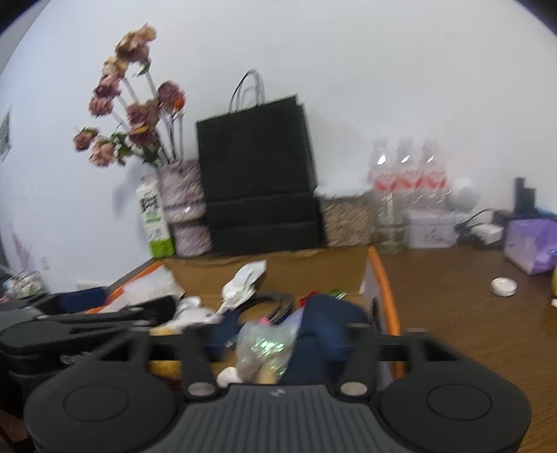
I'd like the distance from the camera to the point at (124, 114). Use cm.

Depth: 65.9 cm.

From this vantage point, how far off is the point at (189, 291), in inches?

Roughly 16.1 in.

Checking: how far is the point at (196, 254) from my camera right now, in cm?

The depth is 63.8 cm.

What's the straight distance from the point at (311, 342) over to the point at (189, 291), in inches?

It comes to 10.7 in.

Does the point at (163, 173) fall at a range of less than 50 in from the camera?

yes

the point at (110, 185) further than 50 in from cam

no

